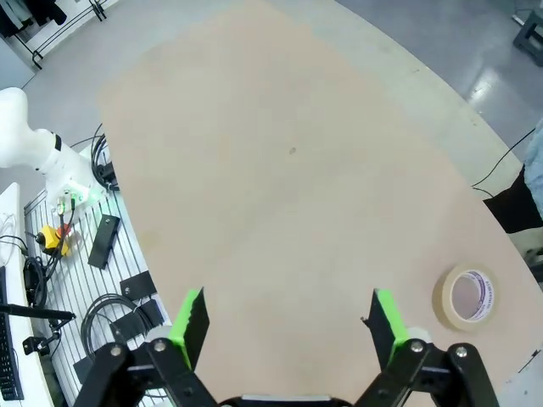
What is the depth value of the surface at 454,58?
I'd estimate 164.8 centimeters.

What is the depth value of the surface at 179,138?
I'd estimate 63.4 centimeters.

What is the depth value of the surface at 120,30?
I'd estimate 245.7 centimeters.

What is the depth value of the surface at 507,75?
I'd estimate 153.8 centimeters.

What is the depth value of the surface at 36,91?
I'd estimate 243.2 centimeters.

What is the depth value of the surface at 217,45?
I'd estimate 73.4 centimeters.

